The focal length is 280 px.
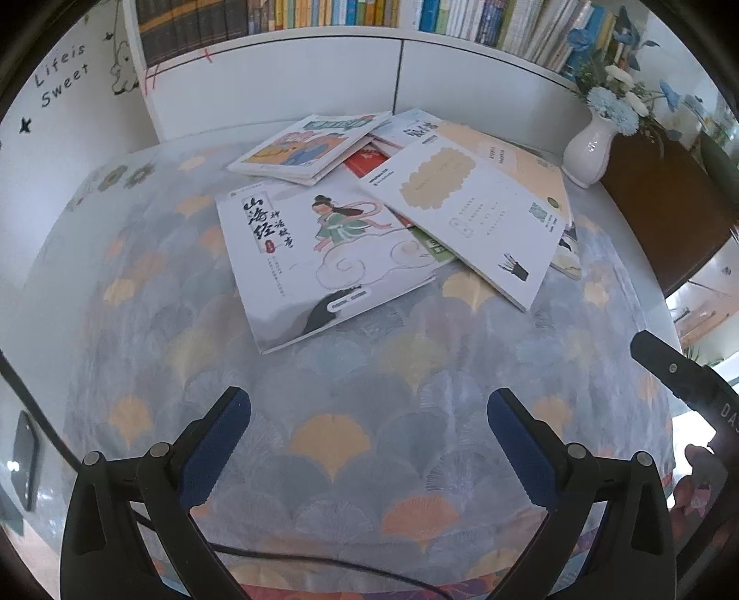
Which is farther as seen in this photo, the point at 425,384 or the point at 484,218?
the point at 484,218

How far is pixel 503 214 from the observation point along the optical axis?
11.26 inches

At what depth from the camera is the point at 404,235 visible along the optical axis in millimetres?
272

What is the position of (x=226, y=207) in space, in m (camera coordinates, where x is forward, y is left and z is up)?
(0.286, 0.164, 0.117)

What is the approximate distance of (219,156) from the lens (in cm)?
34.9

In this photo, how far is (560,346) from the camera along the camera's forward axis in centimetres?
23.1

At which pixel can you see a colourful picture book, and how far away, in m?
[305, 148], 0.348 m

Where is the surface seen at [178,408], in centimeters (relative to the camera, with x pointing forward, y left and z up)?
(18.1, 15.2, -8.0)

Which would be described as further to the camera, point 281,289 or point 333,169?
point 333,169

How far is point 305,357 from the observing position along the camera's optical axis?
0.21 meters

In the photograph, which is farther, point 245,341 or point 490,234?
point 490,234

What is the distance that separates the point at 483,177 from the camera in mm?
307

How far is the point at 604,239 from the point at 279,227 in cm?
46.5

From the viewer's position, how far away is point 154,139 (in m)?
0.38

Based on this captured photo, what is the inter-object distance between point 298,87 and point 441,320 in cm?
44.7

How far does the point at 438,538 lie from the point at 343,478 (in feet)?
0.28

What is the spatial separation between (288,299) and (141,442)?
18.7 cm

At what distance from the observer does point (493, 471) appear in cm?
17.7
